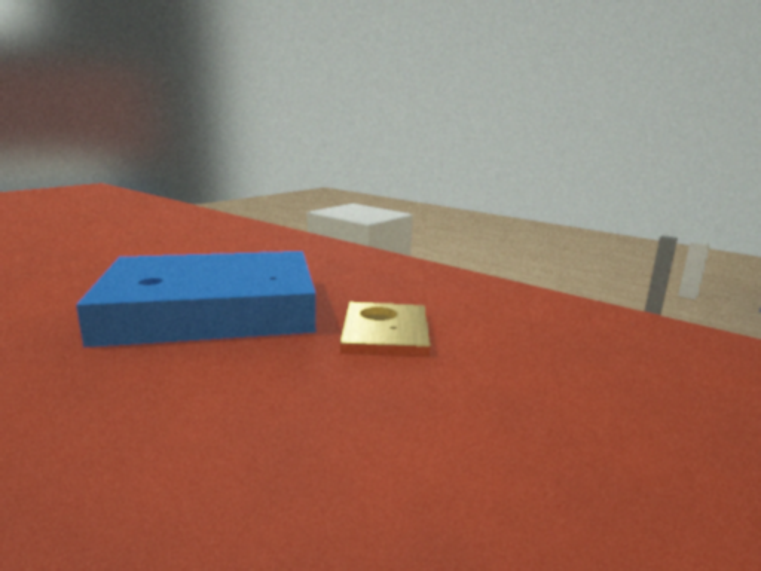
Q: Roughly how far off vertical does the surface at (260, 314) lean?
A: 0°
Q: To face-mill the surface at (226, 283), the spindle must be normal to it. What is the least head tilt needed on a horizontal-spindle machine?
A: 90°
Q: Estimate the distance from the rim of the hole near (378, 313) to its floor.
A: 0.6 cm
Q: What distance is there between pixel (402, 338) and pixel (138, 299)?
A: 16.5 cm
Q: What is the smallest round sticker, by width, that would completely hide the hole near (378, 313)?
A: 2.8 cm
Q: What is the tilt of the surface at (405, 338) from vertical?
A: 88°
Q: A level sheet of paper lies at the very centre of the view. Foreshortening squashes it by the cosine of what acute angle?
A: 71°
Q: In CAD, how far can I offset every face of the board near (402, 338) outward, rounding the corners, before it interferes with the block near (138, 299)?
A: 1.9 cm
